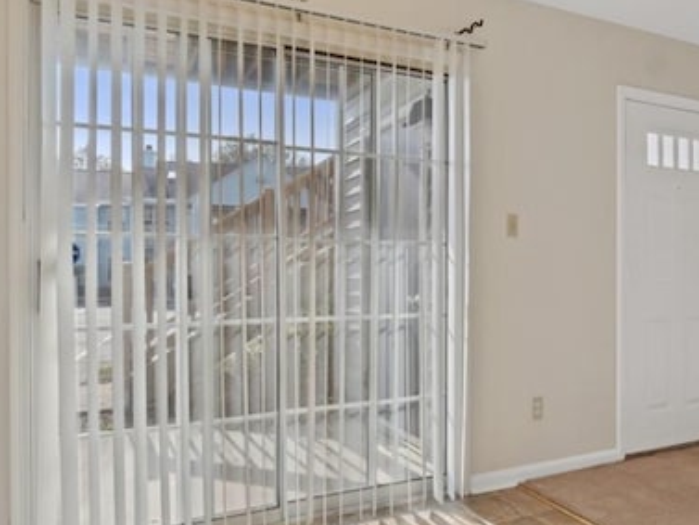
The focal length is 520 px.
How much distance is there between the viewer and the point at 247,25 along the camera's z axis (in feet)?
7.16

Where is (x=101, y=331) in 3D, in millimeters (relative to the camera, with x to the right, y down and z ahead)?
(-916, 255, 1946)

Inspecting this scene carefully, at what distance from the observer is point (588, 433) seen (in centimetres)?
297

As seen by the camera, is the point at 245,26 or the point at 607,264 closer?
the point at 245,26

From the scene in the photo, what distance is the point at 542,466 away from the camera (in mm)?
2824

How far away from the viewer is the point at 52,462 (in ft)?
6.22

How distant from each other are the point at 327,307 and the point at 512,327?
1.08 metres

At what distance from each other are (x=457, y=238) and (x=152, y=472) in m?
1.67

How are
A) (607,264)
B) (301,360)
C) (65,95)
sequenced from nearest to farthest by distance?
(65,95), (301,360), (607,264)

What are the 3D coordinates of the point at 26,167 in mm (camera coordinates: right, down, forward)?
(-1172, -342, 1935)

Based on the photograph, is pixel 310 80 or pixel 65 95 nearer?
pixel 65 95

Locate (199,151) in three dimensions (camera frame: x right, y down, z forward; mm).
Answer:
(-590, -436, 2084)

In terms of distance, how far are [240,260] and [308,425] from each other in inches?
30.2

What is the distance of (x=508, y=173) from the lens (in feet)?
9.05

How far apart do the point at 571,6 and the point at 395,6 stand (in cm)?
110

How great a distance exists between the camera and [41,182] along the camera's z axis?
6.23 feet

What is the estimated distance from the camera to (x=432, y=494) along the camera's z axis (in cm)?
255

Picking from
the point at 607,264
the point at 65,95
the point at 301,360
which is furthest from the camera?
the point at 607,264

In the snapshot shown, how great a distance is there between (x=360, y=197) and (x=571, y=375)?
5.34 ft

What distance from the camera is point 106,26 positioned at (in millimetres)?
2003

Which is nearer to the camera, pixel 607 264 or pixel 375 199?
pixel 375 199

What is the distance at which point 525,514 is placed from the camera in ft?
7.88

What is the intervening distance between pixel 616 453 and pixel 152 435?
8.50 feet
